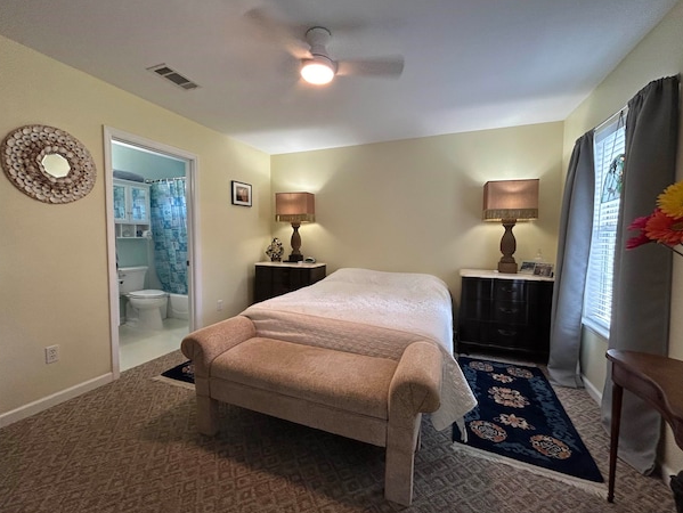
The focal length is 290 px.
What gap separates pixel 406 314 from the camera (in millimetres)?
2113

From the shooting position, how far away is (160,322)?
3.91 metres

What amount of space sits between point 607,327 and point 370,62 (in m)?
2.57

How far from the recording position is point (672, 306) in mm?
1552

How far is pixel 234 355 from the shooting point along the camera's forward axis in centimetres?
178

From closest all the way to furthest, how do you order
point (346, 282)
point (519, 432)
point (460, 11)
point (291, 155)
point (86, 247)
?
point (460, 11) → point (519, 432) → point (86, 247) → point (346, 282) → point (291, 155)

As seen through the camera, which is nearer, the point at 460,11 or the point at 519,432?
the point at 460,11

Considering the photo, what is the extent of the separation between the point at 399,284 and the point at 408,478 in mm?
2007

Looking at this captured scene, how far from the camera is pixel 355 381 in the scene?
1.49 metres

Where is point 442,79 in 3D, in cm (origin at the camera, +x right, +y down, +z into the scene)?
(78, -137, 226)

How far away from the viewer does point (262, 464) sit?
5.18 feet

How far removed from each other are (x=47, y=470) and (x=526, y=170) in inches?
176

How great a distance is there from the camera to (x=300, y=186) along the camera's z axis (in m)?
4.18

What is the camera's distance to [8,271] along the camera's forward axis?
6.00ft

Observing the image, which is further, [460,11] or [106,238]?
[106,238]

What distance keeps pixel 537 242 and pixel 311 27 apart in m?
3.04

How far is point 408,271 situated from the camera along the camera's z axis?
12.1ft

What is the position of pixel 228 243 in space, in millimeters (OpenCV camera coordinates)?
(-1434, -167, 3645)

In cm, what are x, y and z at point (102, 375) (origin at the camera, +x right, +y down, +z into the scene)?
(-197, 98, 235)

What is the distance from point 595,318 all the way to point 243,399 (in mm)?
2734

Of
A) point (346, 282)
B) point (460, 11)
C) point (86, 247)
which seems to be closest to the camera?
point (460, 11)

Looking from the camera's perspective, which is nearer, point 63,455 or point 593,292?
point 63,455

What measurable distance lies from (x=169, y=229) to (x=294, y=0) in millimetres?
3925
